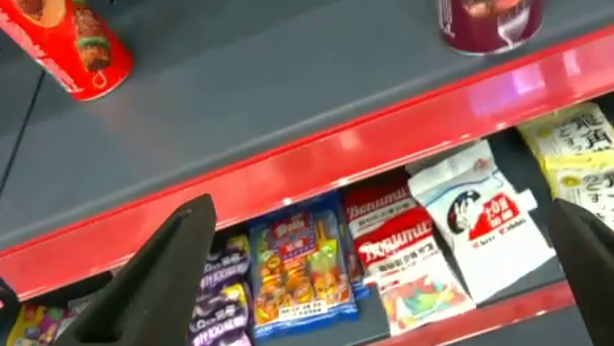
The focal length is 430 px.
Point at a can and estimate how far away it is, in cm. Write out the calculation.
Position in the image: (491, 15)
Opposite edges: (439, 20), (541, 20)
Span in pixels = 541 − 439 = 102 px
Actual span ≈ 6.1 cm
Distance from the camera = focal length × actual span ÷ span in pixels = 430 × 6.1 ÷ 102 = 25.7 cm
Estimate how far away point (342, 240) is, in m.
0.703
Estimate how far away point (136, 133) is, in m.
0.340
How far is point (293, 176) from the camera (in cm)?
29.7
